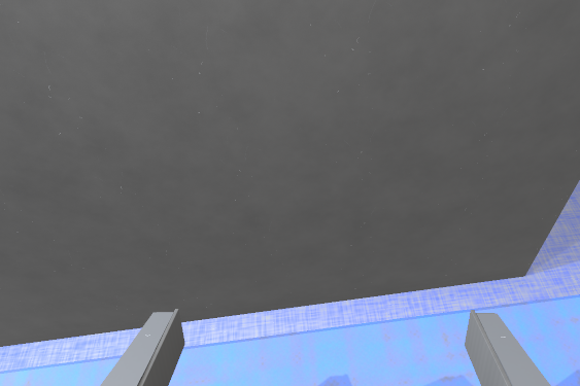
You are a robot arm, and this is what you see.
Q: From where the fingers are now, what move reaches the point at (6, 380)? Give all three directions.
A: 13.8cm left, 6.5cm down and 3.8cm forward
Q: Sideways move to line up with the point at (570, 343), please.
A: 9.9cm right
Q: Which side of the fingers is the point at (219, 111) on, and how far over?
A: 11.8cm left
